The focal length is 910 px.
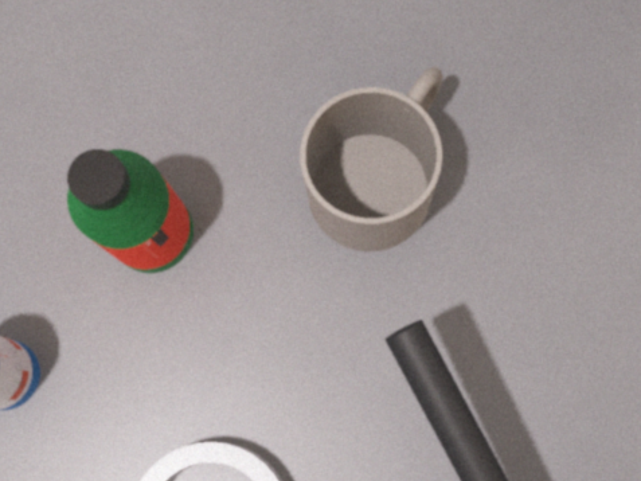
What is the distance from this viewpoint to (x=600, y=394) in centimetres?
57.0

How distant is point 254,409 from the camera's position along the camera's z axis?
0.577 metres

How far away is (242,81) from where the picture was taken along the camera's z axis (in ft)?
2.047

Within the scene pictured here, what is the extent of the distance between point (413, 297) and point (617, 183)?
155 mm

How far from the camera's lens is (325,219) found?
0.552m

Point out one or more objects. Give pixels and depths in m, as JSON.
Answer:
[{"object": "mug", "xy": [372, 164], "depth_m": 0.603}]

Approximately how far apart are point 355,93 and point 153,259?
160 mm

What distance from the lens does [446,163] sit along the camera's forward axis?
606 mm

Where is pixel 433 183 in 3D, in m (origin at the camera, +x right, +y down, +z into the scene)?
(0.065, -0.033, 0.520)

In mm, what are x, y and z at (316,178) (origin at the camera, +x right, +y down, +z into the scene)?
(-3, -41, 603)

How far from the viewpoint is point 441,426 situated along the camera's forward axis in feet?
1.505

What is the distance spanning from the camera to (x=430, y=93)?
1.898 ft

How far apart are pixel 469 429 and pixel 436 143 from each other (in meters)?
0.166

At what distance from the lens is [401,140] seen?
599 mm
